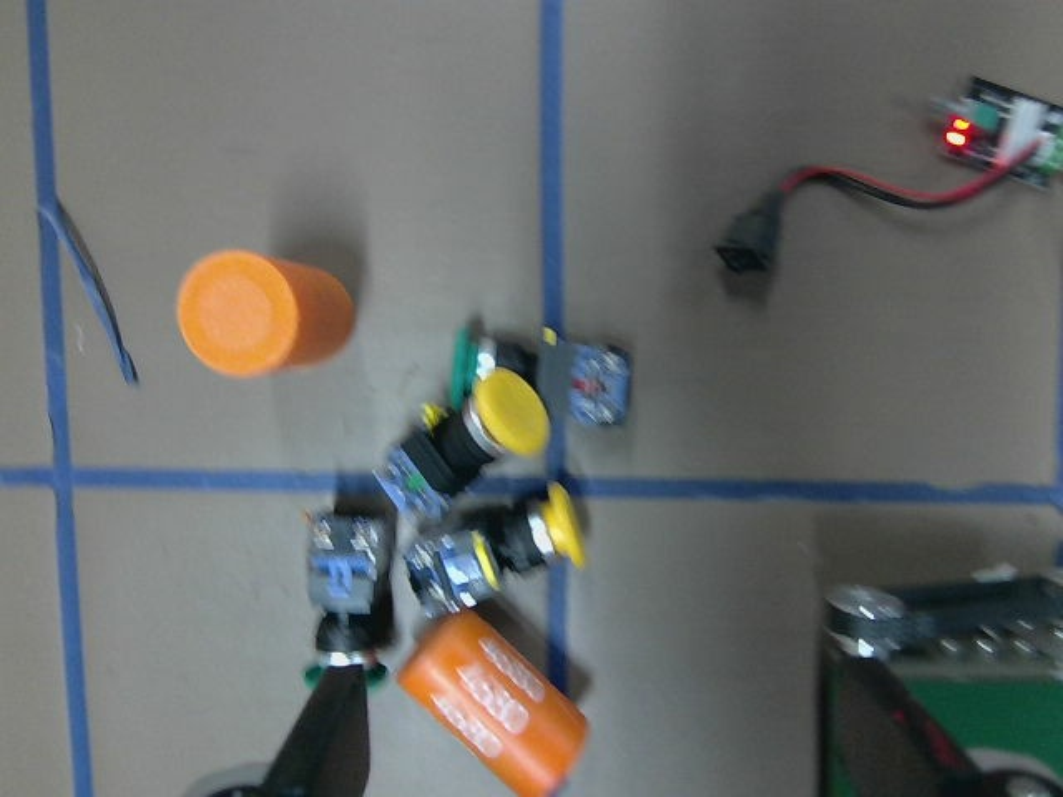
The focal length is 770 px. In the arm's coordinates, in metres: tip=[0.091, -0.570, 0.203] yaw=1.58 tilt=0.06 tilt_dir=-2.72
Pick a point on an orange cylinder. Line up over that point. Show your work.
Orange cylinder: at (462, 673)
Spot straight below the gripper: (575, 494)
Offset right in the picture: about -0.052 m
Offset up in the picture: about -0.071 m
Picture right, in the arm's axes = (cos(yaw), sin(yaw)) = (cos(1.58), sin(1.58)) = (-0.009, 1.000)
Picture up, in the arm's axes = (-sin(yaw), cos(yaw)) = (-1.000, -0.009)
Move = offset right * picture right + offset up * picture up = -0.052 * (-0.009, 1.000) + (-0.071) * (-1.000, -0.009) = (0.071, -0.051) m
Goal = tip + move = (0.091, -0.570) + (0.071, -0.051) = (0.162, -0.621) m
Length of the move = sqrt(0.071^2 + (-0.051)^2) = 0.087 m
Already lined up (within 0.02 m)? 0.087 >= 0.02, so no
